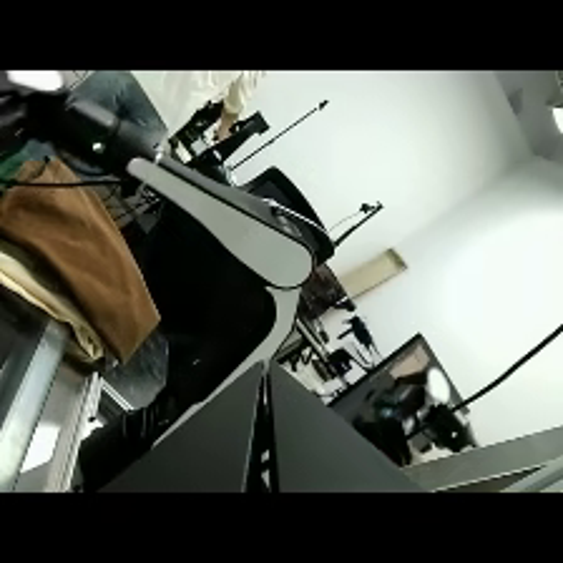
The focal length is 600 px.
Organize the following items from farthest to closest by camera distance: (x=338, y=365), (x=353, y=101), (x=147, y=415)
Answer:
1. (x=353, y=101)
2. (x=338, y=365)
3. (x=147, y=415)

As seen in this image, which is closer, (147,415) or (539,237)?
(147,415)

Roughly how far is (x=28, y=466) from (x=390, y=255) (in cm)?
410.6

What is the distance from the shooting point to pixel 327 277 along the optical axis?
3.12 m

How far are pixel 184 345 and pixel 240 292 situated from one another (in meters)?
0.22

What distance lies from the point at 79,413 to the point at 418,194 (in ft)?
13.28

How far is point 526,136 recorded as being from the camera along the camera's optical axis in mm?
4426

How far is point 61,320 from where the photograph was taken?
92.7 cm

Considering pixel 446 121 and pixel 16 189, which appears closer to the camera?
pixel 16 189

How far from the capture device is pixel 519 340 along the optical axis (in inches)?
134.50

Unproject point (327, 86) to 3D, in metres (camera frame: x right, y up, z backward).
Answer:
(0.459, 1.438, -4.237)

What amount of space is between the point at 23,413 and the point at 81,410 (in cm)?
10.7

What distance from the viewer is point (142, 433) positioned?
711 millimetres

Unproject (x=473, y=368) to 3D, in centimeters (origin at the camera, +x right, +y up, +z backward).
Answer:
(120.4, -44.1, -344.1)

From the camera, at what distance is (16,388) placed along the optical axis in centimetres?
74.3

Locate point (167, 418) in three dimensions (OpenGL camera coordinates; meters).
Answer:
(-0.113, -0.151, -0.712)

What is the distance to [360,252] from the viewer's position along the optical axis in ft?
15.15

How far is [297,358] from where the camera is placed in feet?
10.10

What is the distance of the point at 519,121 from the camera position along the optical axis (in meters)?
4.39

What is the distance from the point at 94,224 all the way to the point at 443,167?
3917 millimetres

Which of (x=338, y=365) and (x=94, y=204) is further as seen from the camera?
(x=338, y=365)

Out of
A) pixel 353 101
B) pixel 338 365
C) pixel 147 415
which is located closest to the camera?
pixel 147 415

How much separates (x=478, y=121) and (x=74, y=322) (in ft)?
13.49
